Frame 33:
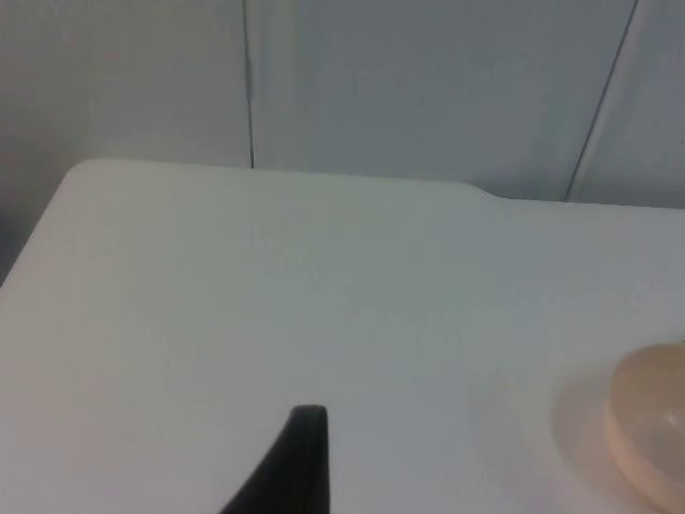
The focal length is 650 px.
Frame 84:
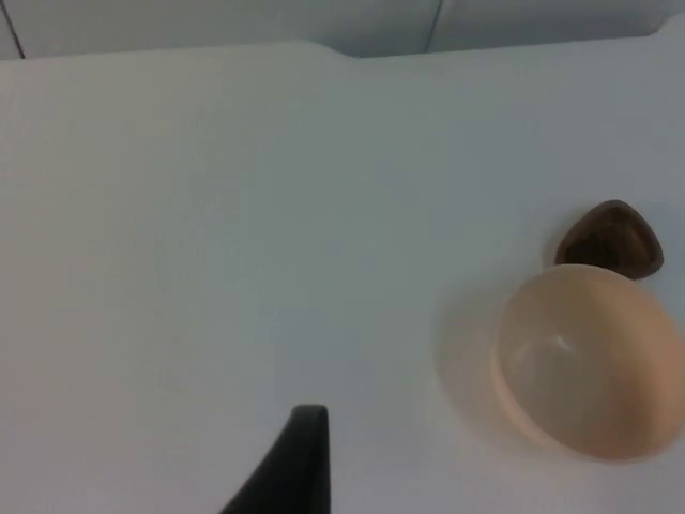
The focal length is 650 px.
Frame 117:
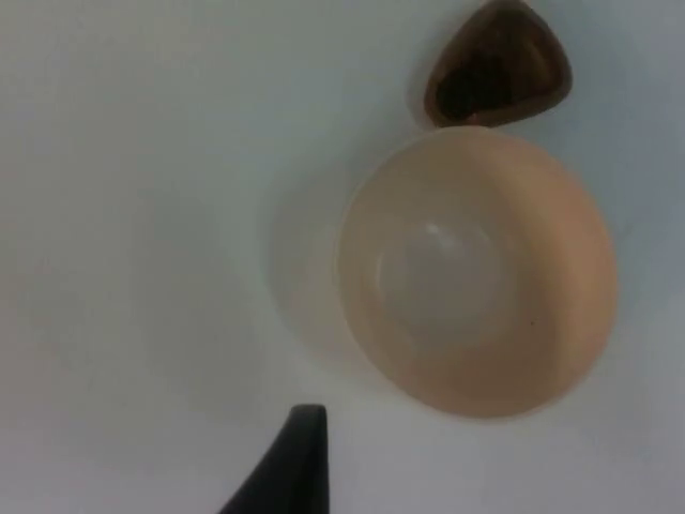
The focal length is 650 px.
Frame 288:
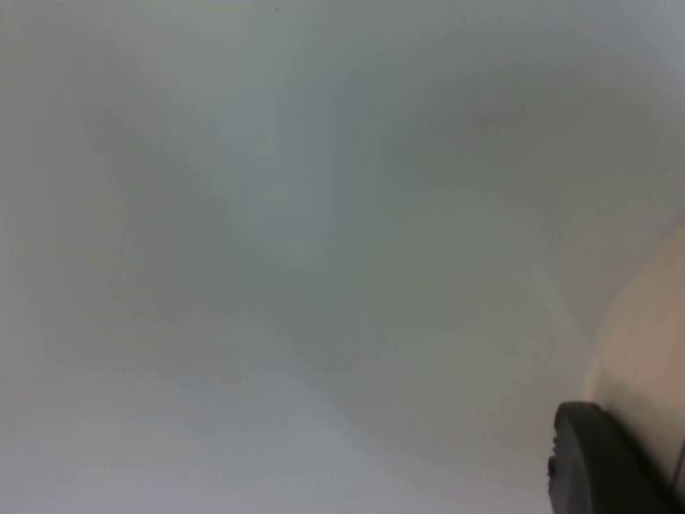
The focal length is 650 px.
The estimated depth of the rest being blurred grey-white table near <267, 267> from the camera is 7.7 in.
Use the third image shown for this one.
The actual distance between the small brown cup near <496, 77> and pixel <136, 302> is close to 9.9 in.
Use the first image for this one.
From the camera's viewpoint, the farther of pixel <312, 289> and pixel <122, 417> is pixel <312, 289>.
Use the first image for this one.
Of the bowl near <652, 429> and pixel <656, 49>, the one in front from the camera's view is the bowl near <652, 429>.
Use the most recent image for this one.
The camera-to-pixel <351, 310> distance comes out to 7.9 in.
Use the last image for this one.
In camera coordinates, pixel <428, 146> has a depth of 7.8 in.
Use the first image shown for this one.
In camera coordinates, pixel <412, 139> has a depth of 30.3 in.
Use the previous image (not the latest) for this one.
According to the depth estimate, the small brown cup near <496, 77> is 16.0 in from the camera.
